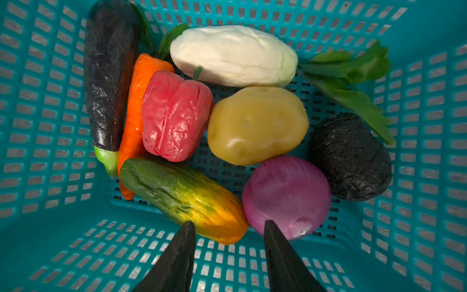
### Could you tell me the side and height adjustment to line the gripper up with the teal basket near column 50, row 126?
160mm to the left / 30mm up

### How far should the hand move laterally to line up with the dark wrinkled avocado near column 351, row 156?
109mm to the right

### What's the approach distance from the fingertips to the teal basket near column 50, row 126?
77mm

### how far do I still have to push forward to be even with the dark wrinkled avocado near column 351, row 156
60mm

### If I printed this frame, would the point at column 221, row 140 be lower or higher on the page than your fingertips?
higher

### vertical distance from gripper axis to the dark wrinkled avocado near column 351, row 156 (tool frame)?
10mm up

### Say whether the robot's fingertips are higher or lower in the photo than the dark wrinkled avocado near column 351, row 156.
lower

